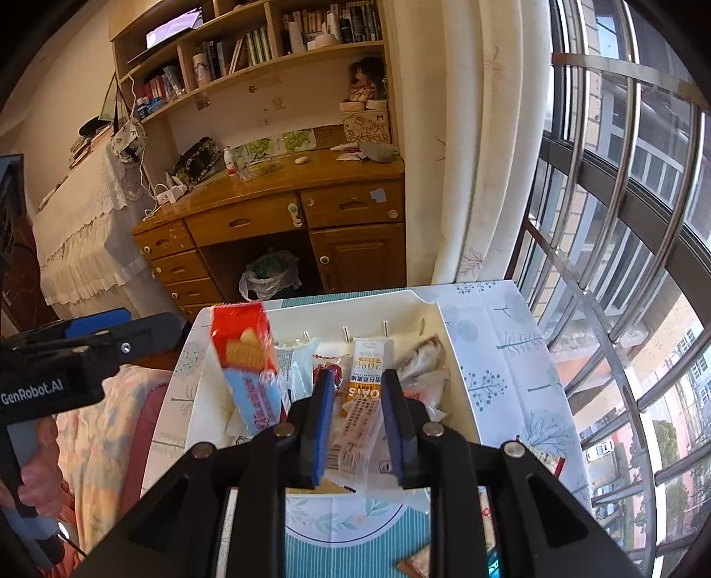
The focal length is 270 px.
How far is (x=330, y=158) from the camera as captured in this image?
0.93m

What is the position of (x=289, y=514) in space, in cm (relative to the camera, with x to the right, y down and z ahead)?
(-8.0, 25.0, 24.9)

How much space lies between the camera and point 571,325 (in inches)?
15.99

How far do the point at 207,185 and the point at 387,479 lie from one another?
129.0cm

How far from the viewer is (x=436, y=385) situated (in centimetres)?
29.2

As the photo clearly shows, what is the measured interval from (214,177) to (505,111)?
128.3 centimetres

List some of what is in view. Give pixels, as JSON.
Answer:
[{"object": "clear wrapped packet", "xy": [355, 427]}]

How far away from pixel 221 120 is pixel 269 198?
2.377ft

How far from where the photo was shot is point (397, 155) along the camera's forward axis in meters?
0.85

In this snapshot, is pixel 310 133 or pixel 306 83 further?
pixel 310 133

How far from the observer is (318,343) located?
1.367ft

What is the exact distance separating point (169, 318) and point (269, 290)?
1.20m

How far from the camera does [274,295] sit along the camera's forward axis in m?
1.31

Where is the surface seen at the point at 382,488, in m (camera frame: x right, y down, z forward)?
(0.021, 0.145, 0.180)

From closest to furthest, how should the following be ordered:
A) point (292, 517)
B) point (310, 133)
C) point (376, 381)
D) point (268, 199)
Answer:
point (292, 517)
point (376, 381)
point (268, 199)
point (310, 133)

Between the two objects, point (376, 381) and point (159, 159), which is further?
point (159, 159)

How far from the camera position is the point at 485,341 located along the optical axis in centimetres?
38.5

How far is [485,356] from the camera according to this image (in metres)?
0.37
